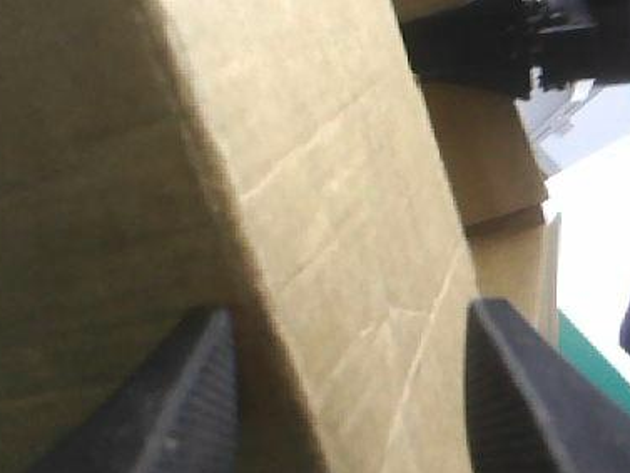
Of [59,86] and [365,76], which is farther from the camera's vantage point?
[365,76]

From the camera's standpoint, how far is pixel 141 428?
87mm

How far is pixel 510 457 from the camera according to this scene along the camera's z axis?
0.319 feet

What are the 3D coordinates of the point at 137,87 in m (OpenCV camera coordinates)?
(-0.023, -0.020, 0.108)

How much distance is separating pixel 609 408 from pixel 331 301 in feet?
0.203

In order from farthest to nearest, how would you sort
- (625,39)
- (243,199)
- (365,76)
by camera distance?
(625,39) → (365,76) → (243,199)

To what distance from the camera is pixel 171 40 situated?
0.107m

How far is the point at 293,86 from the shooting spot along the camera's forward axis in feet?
0.483

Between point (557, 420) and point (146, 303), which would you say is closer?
point (557, 420)

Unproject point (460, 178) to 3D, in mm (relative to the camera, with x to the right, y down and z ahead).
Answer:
(72, -29, 407)

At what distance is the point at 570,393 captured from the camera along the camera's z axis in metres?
0.091

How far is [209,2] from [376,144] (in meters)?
0.077

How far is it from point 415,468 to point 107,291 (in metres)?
0.075

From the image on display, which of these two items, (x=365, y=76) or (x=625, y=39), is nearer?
(x=365, y=76)

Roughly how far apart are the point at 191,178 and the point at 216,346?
2.3cm

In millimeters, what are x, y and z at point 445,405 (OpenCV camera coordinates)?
(30, 39, 196)

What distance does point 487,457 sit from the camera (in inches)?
4.29

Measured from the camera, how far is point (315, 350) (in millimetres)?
132

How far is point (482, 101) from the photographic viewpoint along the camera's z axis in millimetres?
389

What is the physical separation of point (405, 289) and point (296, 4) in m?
0.068

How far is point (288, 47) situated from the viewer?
148mm

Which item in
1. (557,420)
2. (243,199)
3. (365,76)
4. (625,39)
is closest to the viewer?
(557,420)
